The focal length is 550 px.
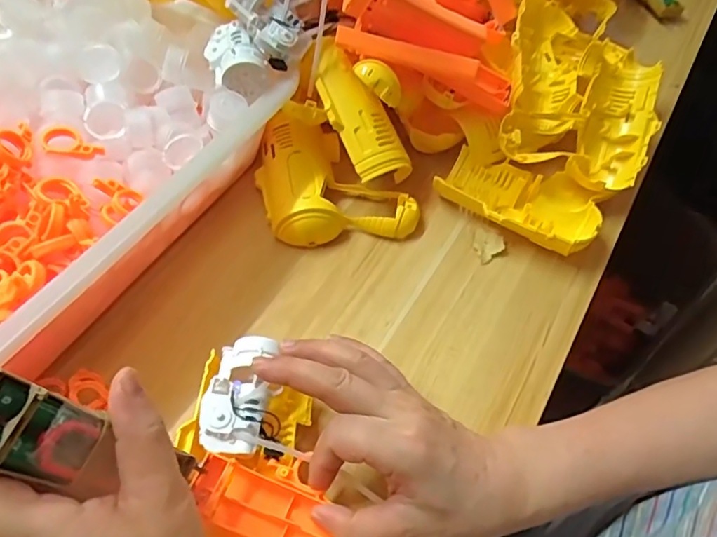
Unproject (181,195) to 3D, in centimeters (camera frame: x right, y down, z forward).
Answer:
(-12.4, -5.1, 38.1)

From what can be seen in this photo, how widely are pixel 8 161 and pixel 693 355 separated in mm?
1036

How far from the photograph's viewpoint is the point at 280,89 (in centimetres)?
40.3

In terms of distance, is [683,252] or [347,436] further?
[683,252]

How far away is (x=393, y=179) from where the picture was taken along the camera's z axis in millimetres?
466

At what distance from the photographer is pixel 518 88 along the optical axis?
43.5cm

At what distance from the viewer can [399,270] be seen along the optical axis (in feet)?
1.40

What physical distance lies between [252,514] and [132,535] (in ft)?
0.31

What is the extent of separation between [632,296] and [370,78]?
0.69 metres

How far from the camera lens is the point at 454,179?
0.47 meters

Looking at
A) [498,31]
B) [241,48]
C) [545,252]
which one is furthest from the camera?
[498,31]

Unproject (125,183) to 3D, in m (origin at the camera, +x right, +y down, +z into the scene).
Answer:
(-0.157, -0.058, 0.369)

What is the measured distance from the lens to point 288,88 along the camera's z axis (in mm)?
407

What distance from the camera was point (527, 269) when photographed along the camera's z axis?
0.43 metres

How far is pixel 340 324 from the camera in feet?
1.30

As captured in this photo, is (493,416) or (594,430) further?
(493,416)

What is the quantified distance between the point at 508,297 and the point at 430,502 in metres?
0.19

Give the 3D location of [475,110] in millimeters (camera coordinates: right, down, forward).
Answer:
(100, -135, 465)

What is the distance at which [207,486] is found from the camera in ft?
0.98

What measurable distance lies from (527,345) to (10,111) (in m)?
0.40

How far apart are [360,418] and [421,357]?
0.11 meters

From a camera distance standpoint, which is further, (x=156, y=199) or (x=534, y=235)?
(x=534, y=235)

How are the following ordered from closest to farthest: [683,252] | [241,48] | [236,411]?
[236,411], [241,48], [683,252]
